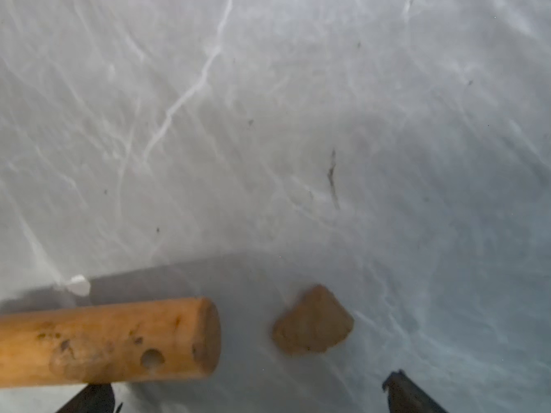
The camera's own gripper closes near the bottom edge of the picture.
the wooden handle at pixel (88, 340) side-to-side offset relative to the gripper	5cm left
